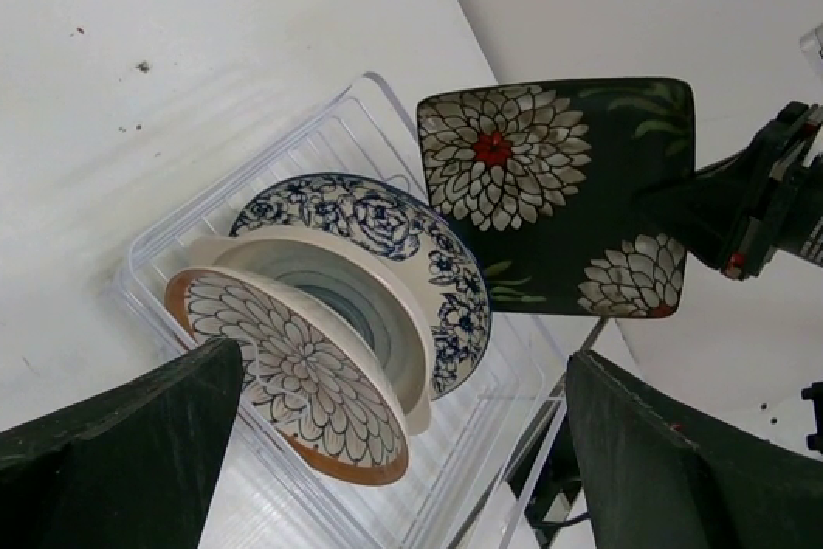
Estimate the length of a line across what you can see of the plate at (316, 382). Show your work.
Real span ≈ 18.8 cm
Edge pixels: (206, 267), (403, 473)
Apparent span = √((403 - 206)² + (473 - 267)²) = 285 px
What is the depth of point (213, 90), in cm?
56.1
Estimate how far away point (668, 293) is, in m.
0.463
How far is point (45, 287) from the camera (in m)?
0.427
